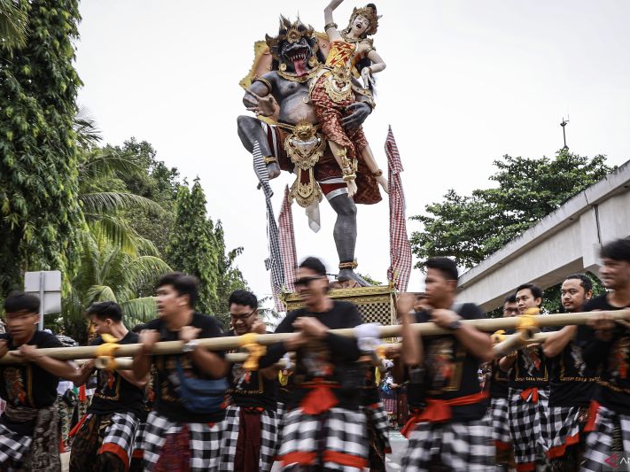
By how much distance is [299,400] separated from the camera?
4.67 meters

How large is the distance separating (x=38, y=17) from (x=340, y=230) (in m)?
9.10

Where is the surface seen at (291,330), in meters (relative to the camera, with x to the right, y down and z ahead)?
(-0.16, 0.65, 5.07)

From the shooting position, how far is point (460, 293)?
24.3m

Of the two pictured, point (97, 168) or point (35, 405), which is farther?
point (97, 168)

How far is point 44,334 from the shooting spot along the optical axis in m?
5.69

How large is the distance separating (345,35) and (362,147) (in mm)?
1664

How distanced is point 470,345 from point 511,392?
2989mm

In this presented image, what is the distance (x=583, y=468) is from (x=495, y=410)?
239 cm

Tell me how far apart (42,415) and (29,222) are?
10.4 meters

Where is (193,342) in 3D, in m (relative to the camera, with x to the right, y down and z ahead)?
(-0.79, 0.69, 4.80)

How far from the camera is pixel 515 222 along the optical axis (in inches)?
1220

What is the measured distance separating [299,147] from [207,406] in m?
5.69

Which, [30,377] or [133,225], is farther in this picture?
[133,225]

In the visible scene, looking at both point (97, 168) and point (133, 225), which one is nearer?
point (97, 168)

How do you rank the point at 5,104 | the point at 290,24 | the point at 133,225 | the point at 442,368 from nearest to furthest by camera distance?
the point at 442,368, the point at 290,24, the point at 5,104, the point at 133,225

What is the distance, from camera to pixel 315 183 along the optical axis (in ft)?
33.6

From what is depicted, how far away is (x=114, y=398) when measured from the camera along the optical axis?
6199mm

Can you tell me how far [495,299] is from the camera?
814 inches

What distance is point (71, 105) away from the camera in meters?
16.0

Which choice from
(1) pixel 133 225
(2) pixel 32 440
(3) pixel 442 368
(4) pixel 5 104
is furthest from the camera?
(1) pixel 133 225

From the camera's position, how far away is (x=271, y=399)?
6818mm

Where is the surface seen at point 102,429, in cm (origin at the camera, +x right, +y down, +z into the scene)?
(-176, 161, 615)
